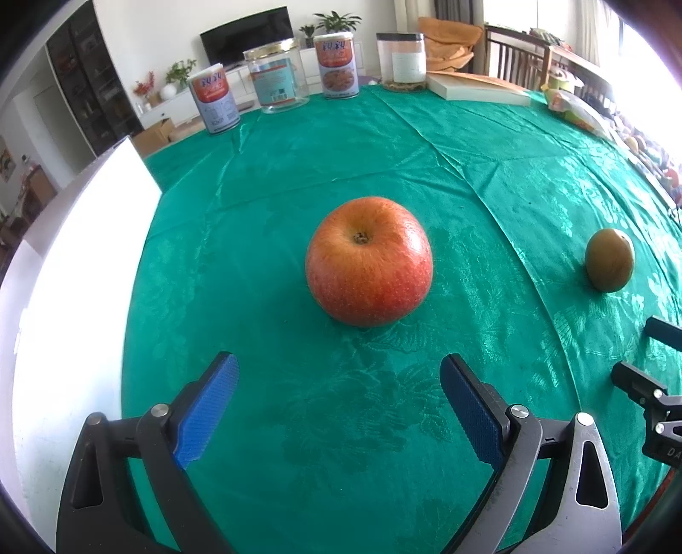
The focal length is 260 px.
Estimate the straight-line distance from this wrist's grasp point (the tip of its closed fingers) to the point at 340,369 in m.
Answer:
0.015

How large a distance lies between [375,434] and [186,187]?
1.075ft

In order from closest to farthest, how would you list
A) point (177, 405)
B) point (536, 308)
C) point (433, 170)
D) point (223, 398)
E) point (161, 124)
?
point (177, 405), point (223, 398), point (536, 308), point (433, 170), point (161, 124)

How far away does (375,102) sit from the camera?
0.341 meters

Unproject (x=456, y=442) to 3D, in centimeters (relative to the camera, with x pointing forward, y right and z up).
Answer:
(10.6, 6.0, -8.1)

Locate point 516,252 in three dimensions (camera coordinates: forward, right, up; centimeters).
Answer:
(16.0, 13.1, 2.2)

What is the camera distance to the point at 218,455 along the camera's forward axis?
0.380 feet

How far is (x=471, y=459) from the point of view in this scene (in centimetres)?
9.9

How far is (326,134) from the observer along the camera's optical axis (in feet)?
0.937

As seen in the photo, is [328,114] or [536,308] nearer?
[536,308]

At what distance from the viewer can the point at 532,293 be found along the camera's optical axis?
14.1 centimetres

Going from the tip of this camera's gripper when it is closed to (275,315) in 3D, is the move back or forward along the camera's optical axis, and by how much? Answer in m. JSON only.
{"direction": "forward", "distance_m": 0.031}

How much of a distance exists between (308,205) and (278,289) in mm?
84

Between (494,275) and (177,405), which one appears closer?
(177,405)

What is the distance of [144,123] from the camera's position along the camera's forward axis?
71.54 inches

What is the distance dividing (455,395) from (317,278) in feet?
0.258

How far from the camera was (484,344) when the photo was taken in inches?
5.16

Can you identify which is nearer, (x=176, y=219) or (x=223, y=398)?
(x=223, y=398)

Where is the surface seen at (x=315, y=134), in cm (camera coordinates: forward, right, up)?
(29.1, -2.8, 18.4)

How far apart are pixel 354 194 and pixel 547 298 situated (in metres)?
0.173

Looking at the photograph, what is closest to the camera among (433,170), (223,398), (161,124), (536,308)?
(223,398)

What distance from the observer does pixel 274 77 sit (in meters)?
0.314

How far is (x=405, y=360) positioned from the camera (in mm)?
135

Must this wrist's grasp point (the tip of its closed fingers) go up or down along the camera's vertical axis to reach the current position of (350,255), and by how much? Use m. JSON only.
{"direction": "up", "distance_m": 0.046}

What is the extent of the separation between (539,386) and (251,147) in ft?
1.251

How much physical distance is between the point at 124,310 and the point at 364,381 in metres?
0.210

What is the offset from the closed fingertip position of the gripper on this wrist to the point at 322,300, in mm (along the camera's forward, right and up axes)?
(-7, -7, 26)
